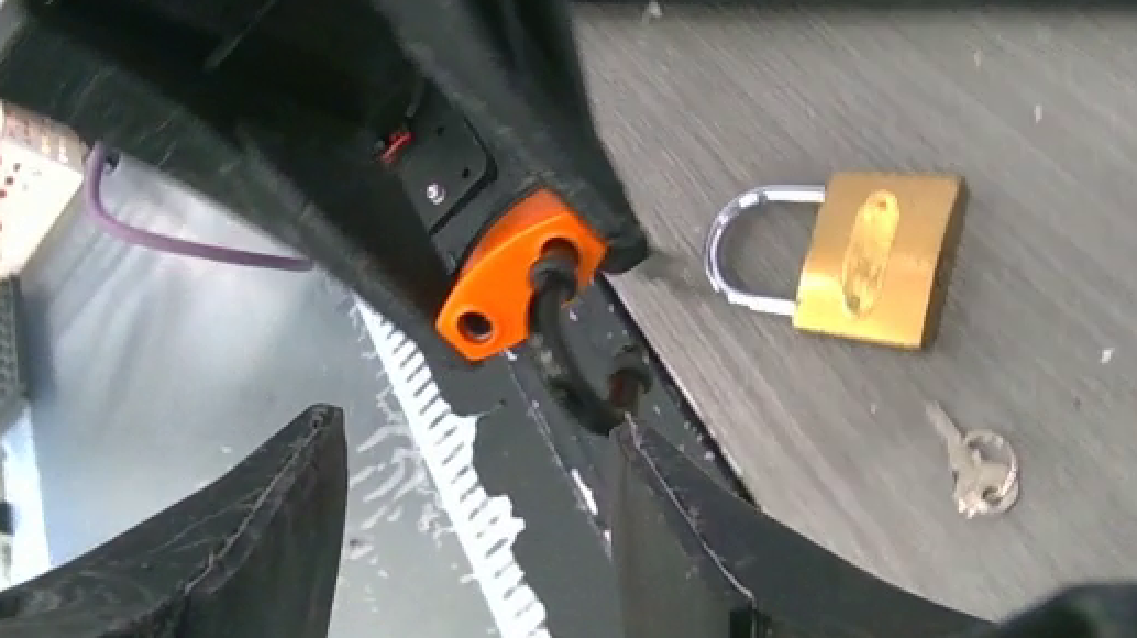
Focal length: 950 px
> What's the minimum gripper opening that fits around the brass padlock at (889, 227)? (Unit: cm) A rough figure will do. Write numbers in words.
six centimetres
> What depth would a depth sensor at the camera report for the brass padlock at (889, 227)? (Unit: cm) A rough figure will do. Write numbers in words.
thirty-five centimetres
